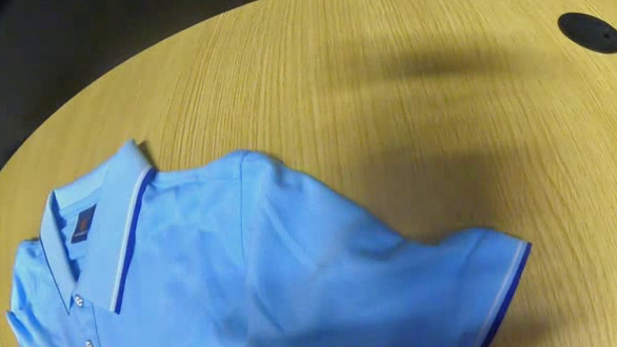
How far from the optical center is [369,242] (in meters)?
0.144

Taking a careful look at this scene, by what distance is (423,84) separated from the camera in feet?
0.582

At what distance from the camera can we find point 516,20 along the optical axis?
18.4cm

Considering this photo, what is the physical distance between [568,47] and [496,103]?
0.086 metres

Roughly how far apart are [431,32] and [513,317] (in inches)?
7.82

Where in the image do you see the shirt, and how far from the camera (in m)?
(207, 301), 0.164 m

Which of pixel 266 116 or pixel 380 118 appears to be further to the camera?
pixel 266 116

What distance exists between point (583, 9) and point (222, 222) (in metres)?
0.314

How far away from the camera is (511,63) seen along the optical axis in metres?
0.168

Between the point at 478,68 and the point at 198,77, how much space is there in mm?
198

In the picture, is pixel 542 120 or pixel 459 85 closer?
pixel 542 120

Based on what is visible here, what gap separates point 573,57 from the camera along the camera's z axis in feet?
0.518

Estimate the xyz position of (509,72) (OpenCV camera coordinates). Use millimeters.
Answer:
(111, -73, 165)

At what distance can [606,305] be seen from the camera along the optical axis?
9.5cm

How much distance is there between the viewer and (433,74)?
0.179 meters

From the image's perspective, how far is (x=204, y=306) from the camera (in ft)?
0.534

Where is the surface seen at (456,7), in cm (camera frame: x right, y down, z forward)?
(9.3, -14.2, 20.3)

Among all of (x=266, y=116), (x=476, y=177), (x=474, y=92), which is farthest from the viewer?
(x=266, y=116)
